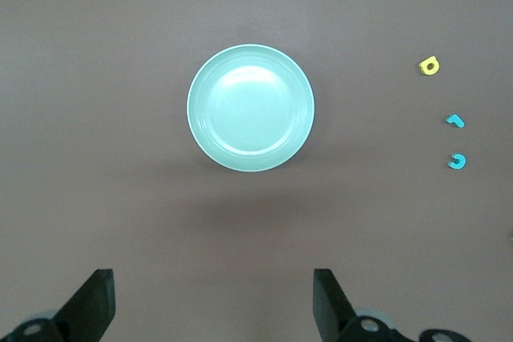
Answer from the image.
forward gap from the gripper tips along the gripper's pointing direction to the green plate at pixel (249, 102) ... 39 centimeters
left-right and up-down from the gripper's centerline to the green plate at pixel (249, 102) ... 3 centimeters to the right, 10 centimeters up
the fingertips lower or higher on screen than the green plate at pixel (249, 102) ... lower
